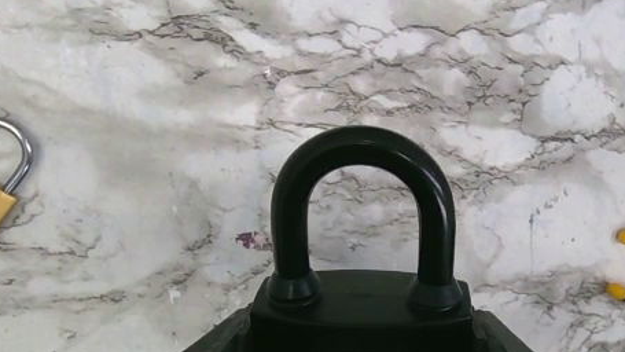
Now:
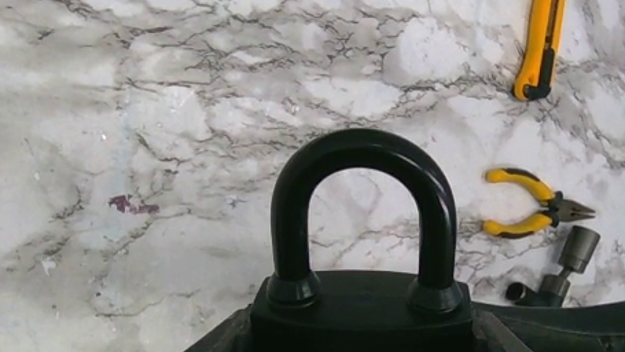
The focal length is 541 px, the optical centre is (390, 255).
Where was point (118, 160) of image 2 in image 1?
[250, 197]
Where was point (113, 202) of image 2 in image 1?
[239, 238]
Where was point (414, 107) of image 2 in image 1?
[549, 159]
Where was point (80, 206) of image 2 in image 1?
[209, 240]
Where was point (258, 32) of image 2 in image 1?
[400, 76]
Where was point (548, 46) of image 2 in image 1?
out of view
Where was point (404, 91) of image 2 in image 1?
[541, 142]
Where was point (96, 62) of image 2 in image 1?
[242, 102]
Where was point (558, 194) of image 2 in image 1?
out of view
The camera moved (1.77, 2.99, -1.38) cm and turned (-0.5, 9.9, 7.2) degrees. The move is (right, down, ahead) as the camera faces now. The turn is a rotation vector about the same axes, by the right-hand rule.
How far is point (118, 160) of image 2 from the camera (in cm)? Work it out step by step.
Match in image 1: (250, 197)
Lens distortion: small
Without the rotation = (250, 197) rotated by (0.5, -9.9, -7.2) degrees = (137, 214)
Parallax in y = 214 - 160 = 54 px
Pixels from centre = 214 - 255 = -41 px
Depth = (focal length · move down - pixels from centre · move ahead) / parallax = (541 · 2.99 - (-41) · (-1.38)) / 54 = (1617.59 - 56.58) / 54 = 1561.01 / 54 = 28.9 cm
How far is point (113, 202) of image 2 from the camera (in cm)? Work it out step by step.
Match in image 1: (239, 238)
Lens distortion: small
Without the rotation = (239, 238) rotated by (0.5, -9.9, -7.2) degrees = (131, 258)
Parallax in y = 258 - 202 = 56 px
Pixels from centre = 258 - 255 = 3 px
Depth = (focal length · move down - pixels from centre · move ahead) / parallax = (541 · 2.99 - 3 · (-1.38)) / 56 = (1617.59 - (-4.14)) / 56 = 1621.73 / 56 = 29.0 cm
